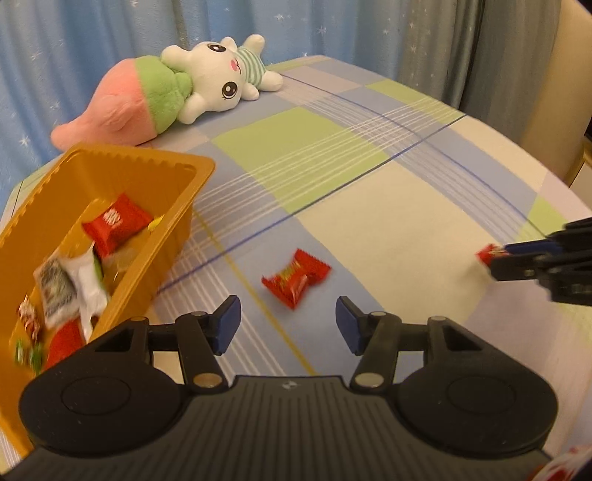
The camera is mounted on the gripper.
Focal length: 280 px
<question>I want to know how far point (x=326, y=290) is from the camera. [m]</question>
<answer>0.207 m from the camera.</answer>
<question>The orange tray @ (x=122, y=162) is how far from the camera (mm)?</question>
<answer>Estimated at 226 mm.</answer>
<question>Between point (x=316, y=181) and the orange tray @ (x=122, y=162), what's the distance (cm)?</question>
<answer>Somewhere around 19.8 cm.</answer>
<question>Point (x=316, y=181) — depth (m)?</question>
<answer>Around 0.282 m.</answer>
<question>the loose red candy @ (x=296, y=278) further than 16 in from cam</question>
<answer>No</answer>
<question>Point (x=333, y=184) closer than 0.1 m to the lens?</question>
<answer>No</answer>
